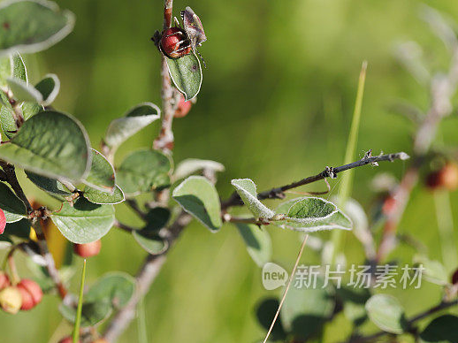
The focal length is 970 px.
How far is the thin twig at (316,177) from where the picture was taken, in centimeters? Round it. Looks like 20 cm.
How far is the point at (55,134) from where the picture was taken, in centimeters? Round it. Looks like 18 cm.
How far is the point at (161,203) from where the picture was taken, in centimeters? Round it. Looks like 23 cm.
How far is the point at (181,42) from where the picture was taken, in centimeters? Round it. Looks like 20 cm.
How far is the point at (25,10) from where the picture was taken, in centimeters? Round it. Looks like 17 cm.
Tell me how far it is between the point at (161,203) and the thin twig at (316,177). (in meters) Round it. Somewhere around 0.04 m.
